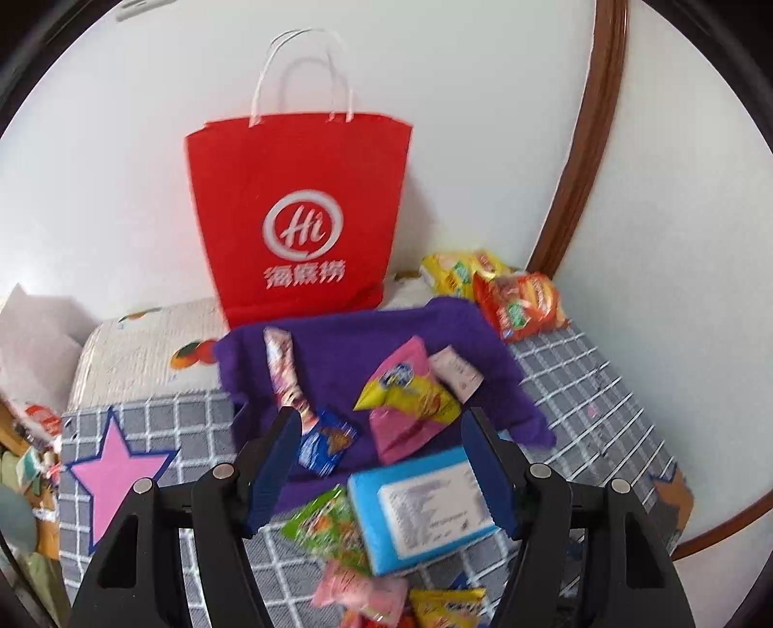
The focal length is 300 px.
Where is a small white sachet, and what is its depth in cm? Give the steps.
Location: (457, 372)
Edge pixels: (437, 352), (475, 392)
Apparent size = √((475 − 437)² + (392 − 352)²) = 55 px
Physical size ≈ 7.2 cm
Depth = focal length × physical size / apparent size = 300 × 7.2 / 55 = 39.3 cm
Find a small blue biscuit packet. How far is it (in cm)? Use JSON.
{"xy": [326, 442], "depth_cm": 27.7}
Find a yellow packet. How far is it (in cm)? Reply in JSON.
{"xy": [447, 273], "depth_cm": 47.0}
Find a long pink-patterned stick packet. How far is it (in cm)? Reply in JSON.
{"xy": [283, 367], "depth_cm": 31.8}
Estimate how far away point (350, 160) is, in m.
0.26
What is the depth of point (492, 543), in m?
0.23
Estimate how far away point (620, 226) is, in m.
0.45
